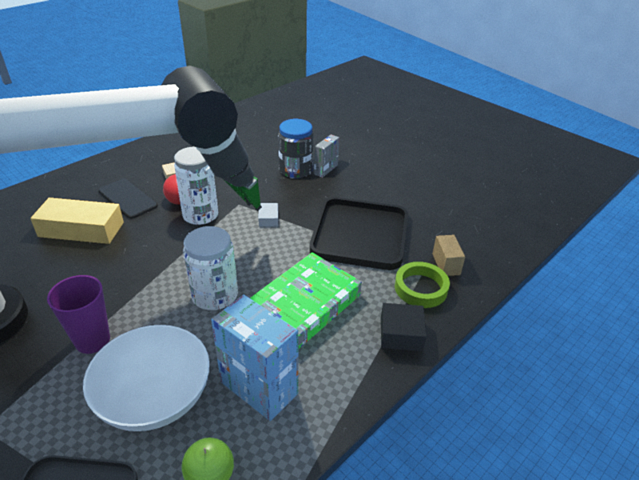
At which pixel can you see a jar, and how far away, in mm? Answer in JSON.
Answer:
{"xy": [295, 148], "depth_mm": 1247}

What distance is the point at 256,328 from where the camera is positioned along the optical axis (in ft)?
2.431

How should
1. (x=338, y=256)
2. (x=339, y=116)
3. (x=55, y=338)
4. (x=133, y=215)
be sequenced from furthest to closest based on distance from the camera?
(x=339, y=116) > (x=133, y=215) > (x=338, y=256) > (x=55, y=338)

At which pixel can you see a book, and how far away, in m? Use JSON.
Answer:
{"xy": [309, 295], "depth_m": 0.952}

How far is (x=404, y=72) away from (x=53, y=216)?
4.051 ft

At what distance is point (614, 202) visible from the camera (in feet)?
8.105

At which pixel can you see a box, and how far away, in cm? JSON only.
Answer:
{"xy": [326, 155], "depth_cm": 128.5}

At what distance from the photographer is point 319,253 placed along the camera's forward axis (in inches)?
42.03

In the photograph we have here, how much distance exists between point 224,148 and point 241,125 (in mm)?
638

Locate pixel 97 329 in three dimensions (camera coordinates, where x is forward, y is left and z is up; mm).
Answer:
(857, 355, -143)

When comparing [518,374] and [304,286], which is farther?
[518,374]

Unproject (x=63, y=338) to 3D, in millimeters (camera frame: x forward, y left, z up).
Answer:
(909, 434, -166)

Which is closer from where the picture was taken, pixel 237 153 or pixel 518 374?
pixel 237 153

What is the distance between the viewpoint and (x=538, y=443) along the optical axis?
5.006 ft

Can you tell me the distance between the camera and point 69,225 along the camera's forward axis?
3.543 feet

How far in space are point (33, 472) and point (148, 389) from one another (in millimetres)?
181

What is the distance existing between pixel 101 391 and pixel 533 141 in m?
1.246

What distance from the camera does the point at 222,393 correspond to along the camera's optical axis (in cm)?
83.2

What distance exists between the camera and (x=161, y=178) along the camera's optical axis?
1294mm

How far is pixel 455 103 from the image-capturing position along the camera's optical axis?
5.428 ft

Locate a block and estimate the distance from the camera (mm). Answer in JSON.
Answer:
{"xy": [268, 214], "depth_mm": 1153}
